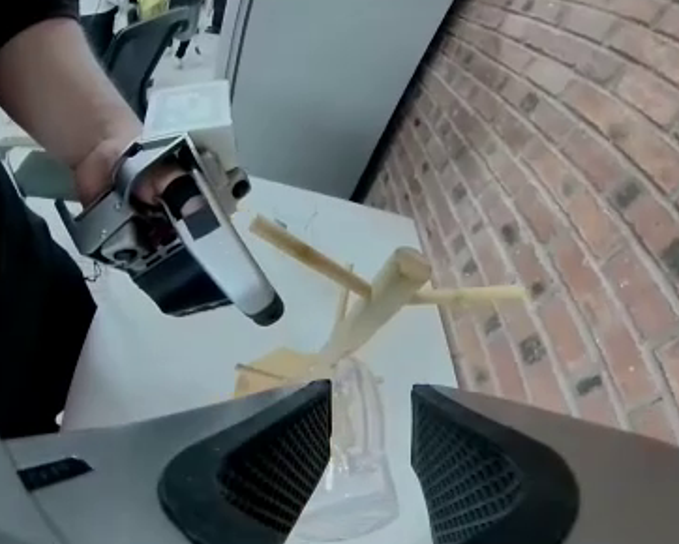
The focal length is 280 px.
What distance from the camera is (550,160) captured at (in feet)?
1.163

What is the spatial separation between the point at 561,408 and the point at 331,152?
3.023 ft

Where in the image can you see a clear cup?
[346, 499]

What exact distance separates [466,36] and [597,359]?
0.823m

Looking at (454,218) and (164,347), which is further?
(454,218)

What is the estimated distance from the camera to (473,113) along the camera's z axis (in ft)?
1.785

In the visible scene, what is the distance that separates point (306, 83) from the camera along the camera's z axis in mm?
719

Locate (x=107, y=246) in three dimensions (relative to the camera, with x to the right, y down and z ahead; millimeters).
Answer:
(-160, -14, 169)

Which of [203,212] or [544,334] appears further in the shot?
[544,334]

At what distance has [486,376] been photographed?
0.440m

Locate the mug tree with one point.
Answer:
[381, 297]

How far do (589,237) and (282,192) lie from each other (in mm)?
596

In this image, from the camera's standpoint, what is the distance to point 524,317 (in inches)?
15.19

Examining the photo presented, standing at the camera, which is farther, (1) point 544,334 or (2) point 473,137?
(2) point 473,137

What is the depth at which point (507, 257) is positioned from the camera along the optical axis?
1.417 ft

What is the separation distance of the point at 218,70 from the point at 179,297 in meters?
0.761

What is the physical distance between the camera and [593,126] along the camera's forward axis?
0.915 feet

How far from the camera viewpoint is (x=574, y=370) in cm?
29.3

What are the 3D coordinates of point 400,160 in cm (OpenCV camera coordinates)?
(19.8, -36.9, 87.6)
